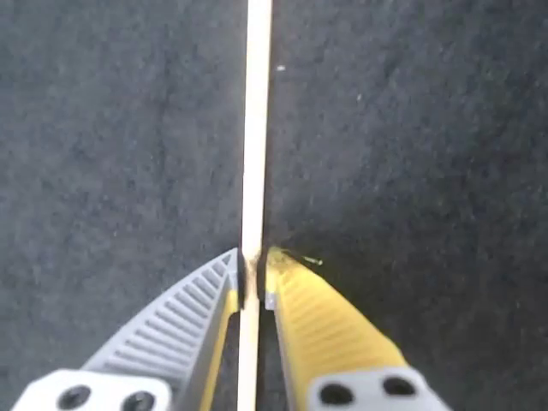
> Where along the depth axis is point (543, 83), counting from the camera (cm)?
8.5
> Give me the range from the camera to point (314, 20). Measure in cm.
8.5
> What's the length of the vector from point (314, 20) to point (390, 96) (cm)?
2.4
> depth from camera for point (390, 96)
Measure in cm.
8.8
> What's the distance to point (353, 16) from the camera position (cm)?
8.3
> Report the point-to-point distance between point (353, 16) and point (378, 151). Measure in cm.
3.0
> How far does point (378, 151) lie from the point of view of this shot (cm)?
9.3
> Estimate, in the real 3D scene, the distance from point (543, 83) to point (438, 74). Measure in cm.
2.3
